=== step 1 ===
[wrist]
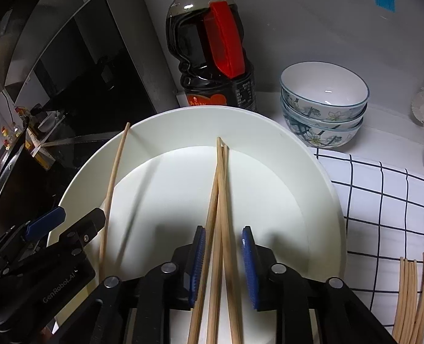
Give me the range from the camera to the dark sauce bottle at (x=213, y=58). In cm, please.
19.8 cm
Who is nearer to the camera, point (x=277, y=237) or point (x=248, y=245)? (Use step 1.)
Point (x=248, y=245)
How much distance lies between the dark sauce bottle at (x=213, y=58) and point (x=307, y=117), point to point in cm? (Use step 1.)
13.0 cm
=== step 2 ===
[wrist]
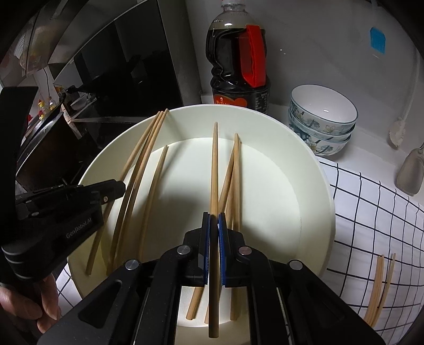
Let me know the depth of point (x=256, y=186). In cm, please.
19.8 cm
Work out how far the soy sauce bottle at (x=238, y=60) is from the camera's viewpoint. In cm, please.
18.9 cm
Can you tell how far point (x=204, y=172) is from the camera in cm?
22.1 cm
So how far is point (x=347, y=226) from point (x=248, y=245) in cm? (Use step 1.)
14.4 cm
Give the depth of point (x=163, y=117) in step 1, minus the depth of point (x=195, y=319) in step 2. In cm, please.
11.3 cm
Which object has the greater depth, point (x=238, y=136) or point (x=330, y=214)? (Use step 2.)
Point (x=238, y=136)
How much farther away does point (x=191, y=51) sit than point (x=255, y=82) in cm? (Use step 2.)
6.5 cm
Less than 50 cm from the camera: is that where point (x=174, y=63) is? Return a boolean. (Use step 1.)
True
